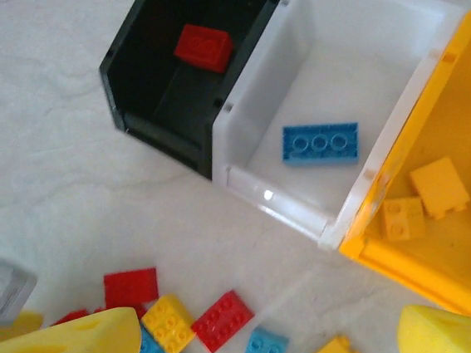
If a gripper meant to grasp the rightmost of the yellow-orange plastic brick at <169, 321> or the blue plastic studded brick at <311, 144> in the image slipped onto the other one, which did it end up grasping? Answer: the yellow-orange plastic brick
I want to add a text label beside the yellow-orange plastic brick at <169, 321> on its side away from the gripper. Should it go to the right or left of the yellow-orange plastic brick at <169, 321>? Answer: left
